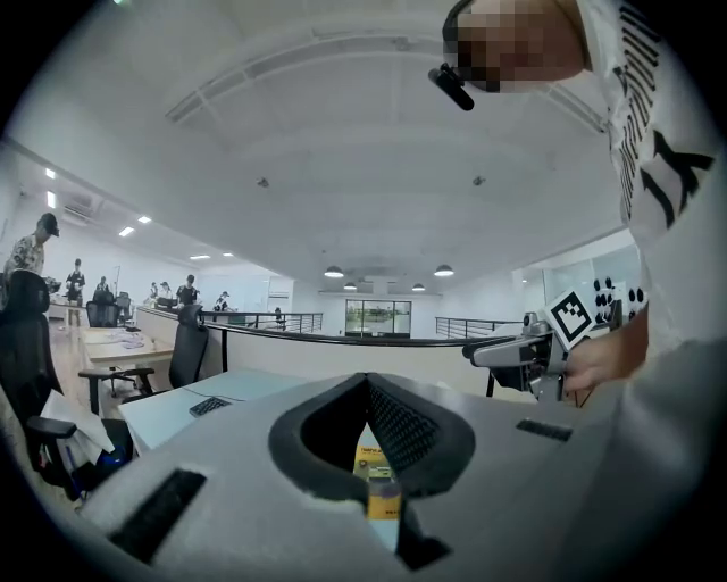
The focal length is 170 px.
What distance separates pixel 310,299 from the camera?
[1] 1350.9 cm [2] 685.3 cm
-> 2
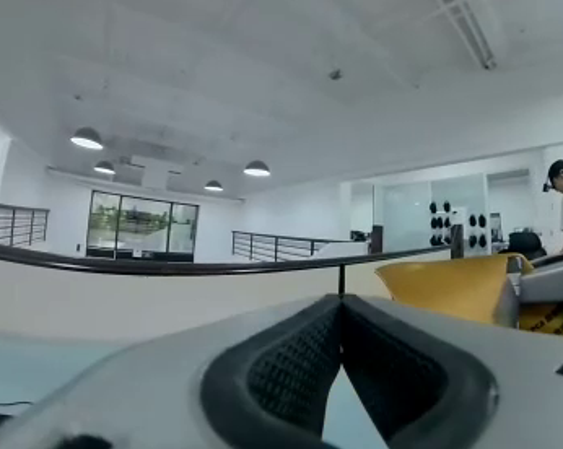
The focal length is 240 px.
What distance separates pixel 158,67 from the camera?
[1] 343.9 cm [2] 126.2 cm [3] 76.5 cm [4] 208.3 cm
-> 1
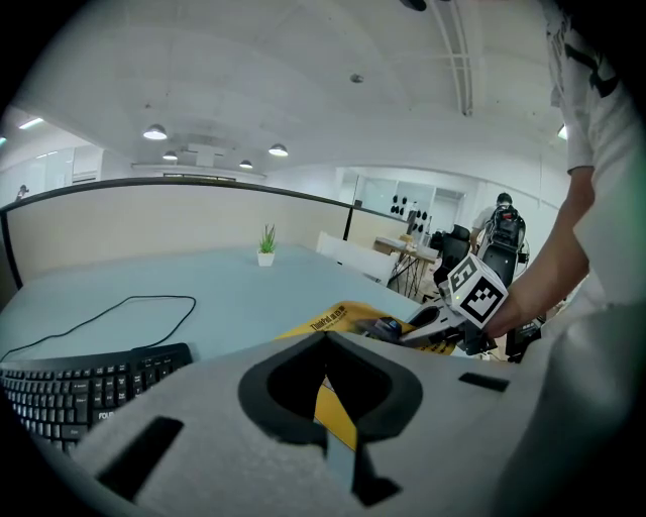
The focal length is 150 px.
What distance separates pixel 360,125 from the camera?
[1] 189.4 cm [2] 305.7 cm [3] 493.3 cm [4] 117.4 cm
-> 2
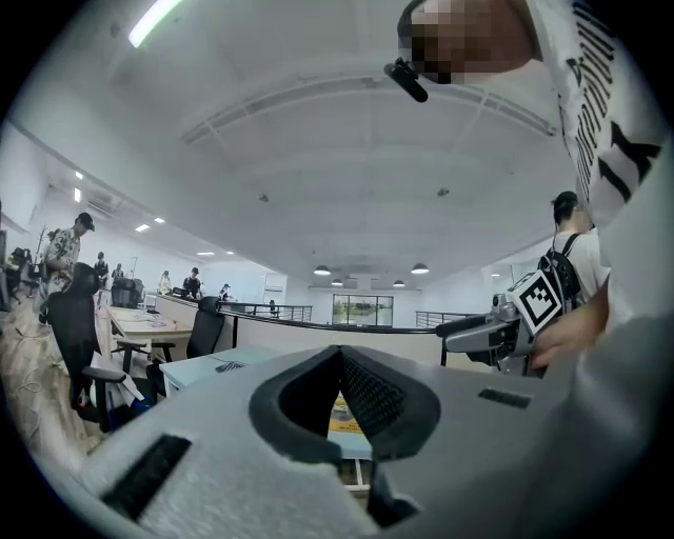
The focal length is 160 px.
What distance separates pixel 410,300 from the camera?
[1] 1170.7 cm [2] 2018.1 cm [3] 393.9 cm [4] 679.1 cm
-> 4
